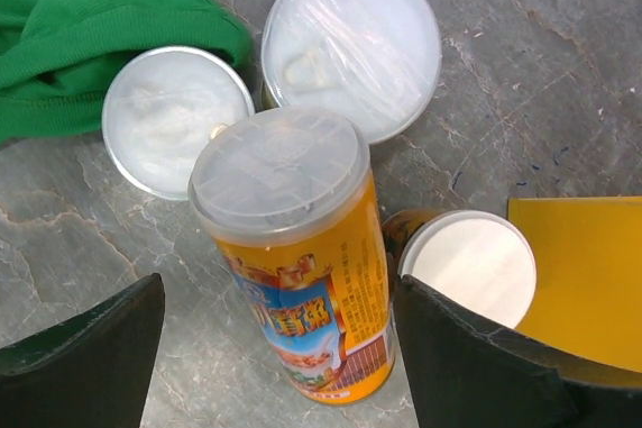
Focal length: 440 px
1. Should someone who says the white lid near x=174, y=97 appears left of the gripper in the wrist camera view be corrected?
no
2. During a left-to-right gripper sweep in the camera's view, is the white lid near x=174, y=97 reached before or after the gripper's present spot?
before
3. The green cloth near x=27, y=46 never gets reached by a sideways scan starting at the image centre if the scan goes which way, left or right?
right
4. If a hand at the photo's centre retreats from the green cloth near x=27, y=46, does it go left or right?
right
